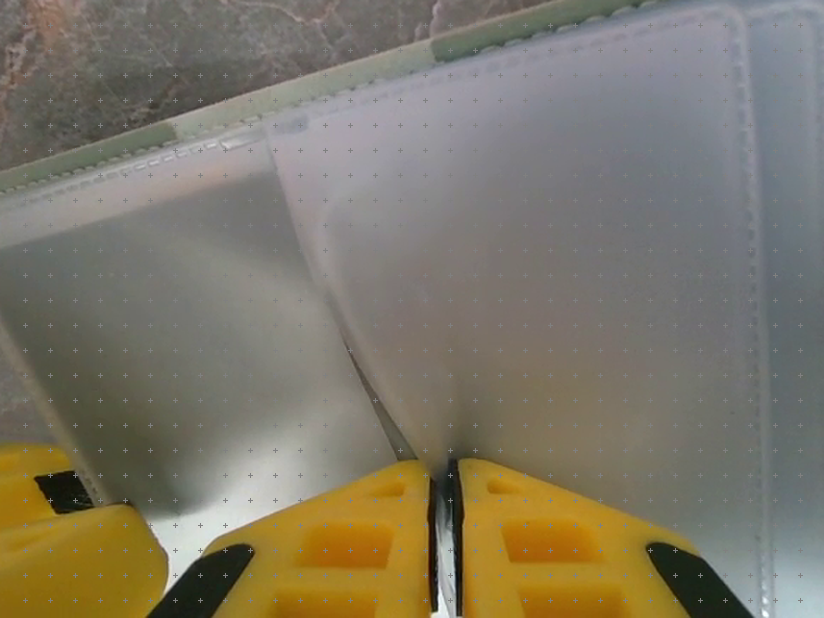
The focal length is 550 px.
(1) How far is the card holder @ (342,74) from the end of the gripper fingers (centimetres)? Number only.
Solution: 6.7
